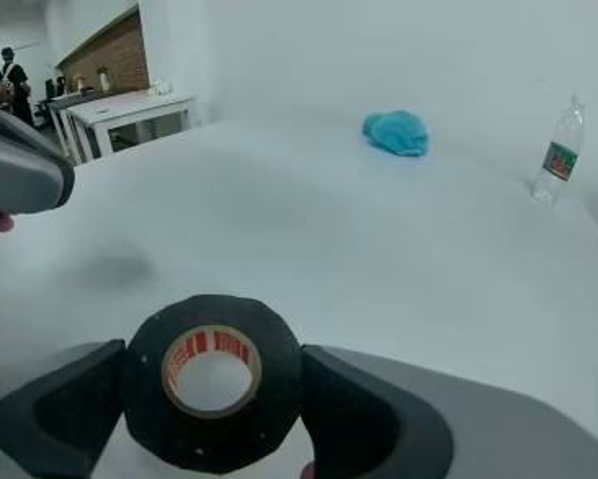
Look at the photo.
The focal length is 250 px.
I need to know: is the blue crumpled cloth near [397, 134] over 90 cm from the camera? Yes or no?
No

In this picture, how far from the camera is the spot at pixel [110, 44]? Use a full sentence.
Measured from the camera, the spot at pixel [110, 44] is 161 cm away.

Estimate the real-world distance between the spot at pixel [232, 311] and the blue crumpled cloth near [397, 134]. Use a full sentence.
The actual distance between the spot at pixel [232, 311] and the blue crumpled cloth near [397, 134] is close to 54 cm.

